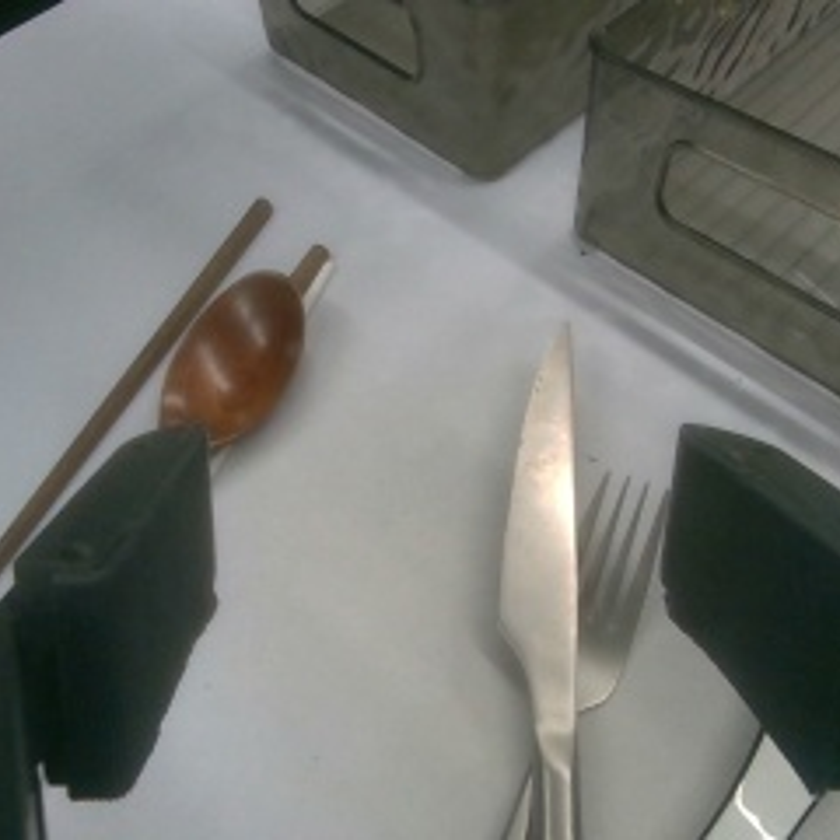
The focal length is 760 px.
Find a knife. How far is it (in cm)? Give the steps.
Pixel: (537, 579)
Edge pixels: (502, 582), (575, 582)
Size in the image = 575 - 502 = 73 px
True size ≈ 1.9 cm
Depth = focal length · true size / size in the image = 760 · 1.9 / 73 = 19.8 cm
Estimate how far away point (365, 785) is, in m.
0.198
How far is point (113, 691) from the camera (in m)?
0.067
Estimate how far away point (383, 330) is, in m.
0.274
